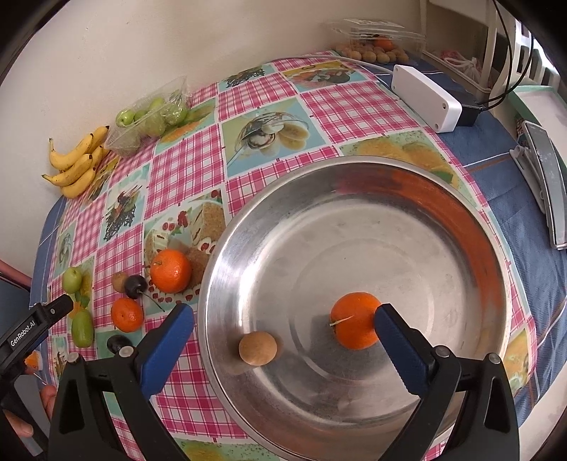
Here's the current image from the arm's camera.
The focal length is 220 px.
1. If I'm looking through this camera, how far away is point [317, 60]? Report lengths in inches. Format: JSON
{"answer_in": 12.0}
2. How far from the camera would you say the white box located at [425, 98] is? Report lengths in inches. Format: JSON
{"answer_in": 6.9}
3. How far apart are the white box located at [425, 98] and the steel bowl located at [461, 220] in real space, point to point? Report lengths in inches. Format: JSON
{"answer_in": 6.6}
